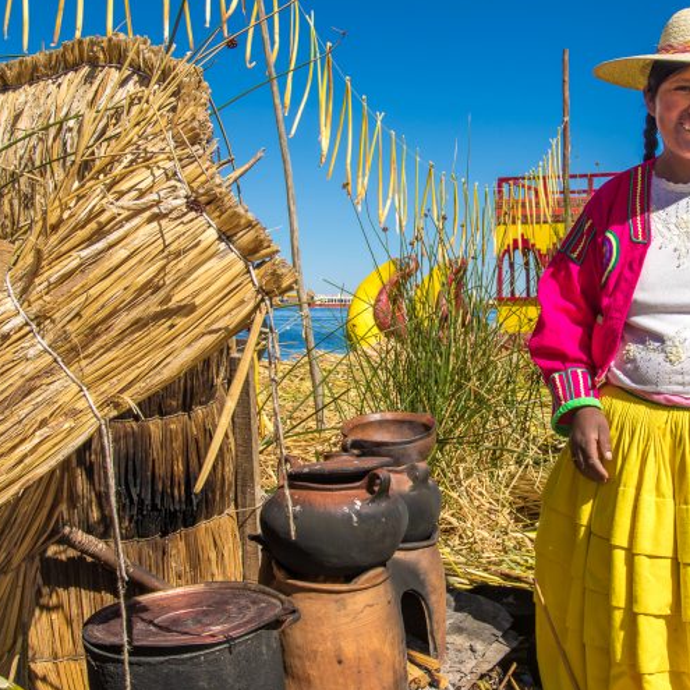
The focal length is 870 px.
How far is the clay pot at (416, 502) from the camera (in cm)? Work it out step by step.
Endpoints: (411, 463), (426, 542)
True size ≈ 24.8 cm
Apparent size = √((426 - 411)² + (542 - 463)²) = 80 px
Distance from the camera = focal length · true size / apparent size = 870 · 24.8 / 80 = 269.7 cm
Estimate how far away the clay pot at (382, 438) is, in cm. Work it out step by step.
Endpoints: (341, 438), (436, 438)
True size ≈ 33.8 cm
Apparent size = 436 - 341 = 95 px
Distance from the camera = focal length · true size / apparent size = 870 · 33.8 / 95 = 309.5 cm
